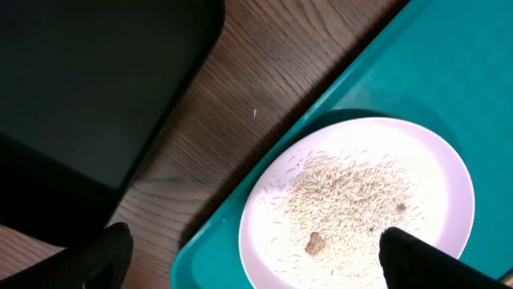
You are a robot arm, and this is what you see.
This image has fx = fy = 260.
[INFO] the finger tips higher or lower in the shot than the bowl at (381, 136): lower
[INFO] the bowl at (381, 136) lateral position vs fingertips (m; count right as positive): 0.090
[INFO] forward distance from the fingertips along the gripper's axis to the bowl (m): 0.102
